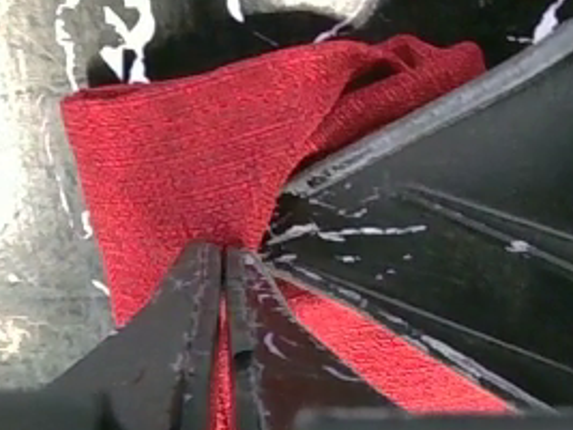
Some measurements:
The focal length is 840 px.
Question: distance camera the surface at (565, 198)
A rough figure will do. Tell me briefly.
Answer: The estimated depth of the surface at (565, 198) from the camera is 13 centimetres.

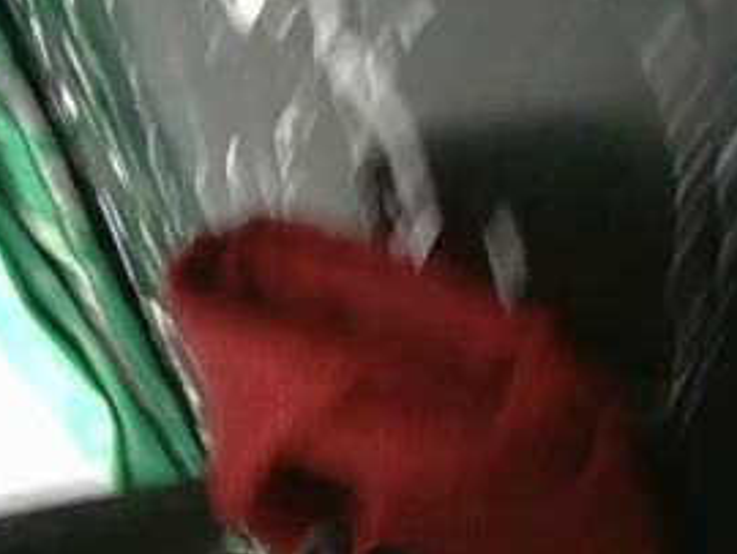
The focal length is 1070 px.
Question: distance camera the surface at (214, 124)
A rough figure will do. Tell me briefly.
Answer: The estimated depth of the surface at (214, 124) from the camera is 20 centimetres.

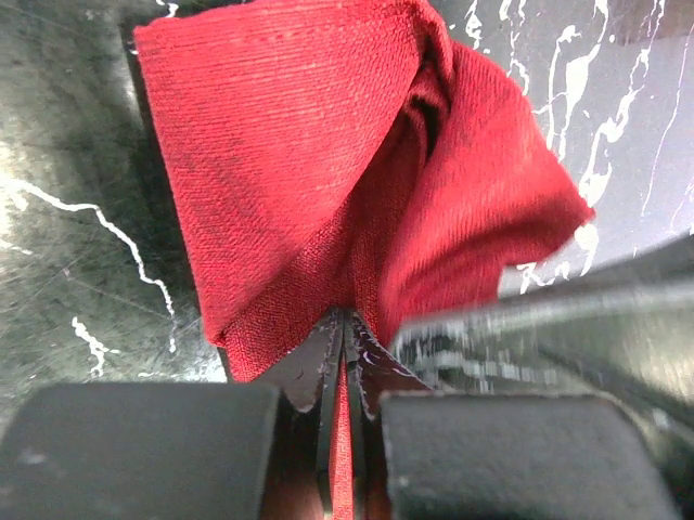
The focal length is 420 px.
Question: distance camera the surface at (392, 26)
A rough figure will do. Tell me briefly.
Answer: The estimated depth of the surface at (392, 26) from the camera is 10 centimetres.

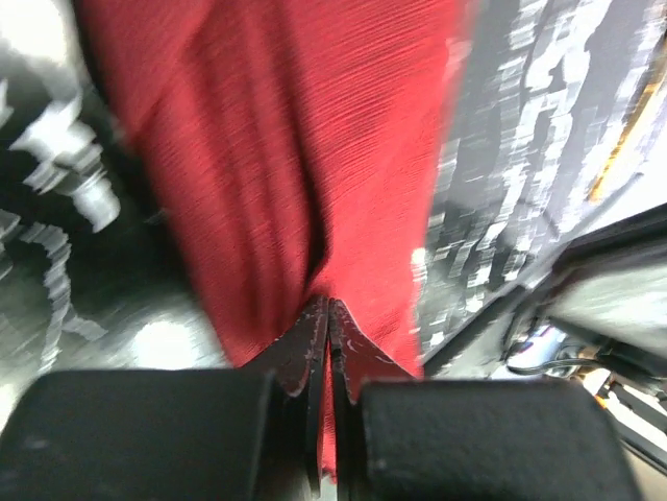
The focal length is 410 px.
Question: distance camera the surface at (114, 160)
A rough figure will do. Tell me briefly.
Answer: The estimated depth of the surface at (114, 160) from the camera is 9 centimetres.

